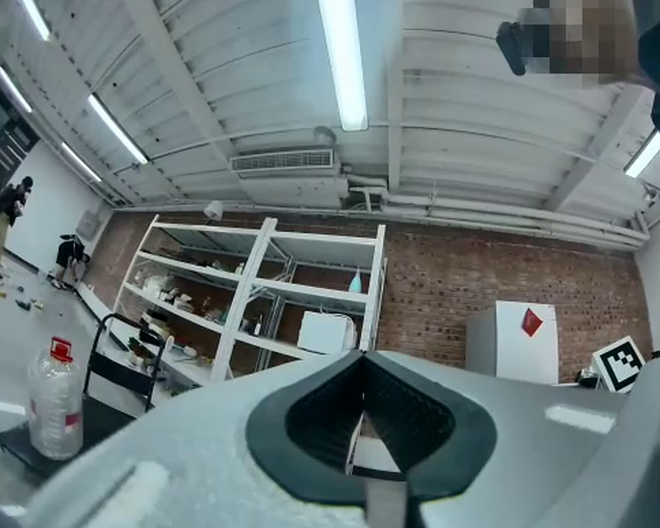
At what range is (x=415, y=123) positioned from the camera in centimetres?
130.1

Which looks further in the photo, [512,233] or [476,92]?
[512,233]

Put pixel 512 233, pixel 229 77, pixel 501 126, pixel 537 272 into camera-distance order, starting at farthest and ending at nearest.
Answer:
pixel 512 233
pixel 537 272
pixel 229 77
pixel 501 126

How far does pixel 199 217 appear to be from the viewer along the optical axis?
320.9 centimetres

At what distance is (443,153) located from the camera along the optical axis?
1.618 meters

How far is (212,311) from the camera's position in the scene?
1812mm

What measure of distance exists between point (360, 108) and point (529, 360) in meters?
1.994

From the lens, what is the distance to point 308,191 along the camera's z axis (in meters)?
2.196

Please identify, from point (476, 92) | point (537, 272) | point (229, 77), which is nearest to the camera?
point (476, 92)

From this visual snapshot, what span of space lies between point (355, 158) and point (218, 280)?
1.971 metres

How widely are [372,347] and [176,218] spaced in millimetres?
3936

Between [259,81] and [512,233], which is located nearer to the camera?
[259,81]

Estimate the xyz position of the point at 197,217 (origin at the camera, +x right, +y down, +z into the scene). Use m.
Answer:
(-2.282, -0.754, 3.229)

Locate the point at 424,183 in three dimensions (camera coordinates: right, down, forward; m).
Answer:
(1.042, -0.900, 2.033)

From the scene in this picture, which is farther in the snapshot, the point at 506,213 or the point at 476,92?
the point at 506,213

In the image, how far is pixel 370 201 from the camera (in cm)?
218.2

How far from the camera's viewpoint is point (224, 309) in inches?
88.75

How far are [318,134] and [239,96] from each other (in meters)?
1.023

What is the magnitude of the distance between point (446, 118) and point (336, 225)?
63.67 inches

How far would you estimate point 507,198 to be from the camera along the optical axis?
5.852ft

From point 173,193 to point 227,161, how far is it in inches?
87.64

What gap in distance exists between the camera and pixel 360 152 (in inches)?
75.13

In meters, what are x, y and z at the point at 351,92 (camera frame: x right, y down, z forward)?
(0.101, -1.077, 1.047)
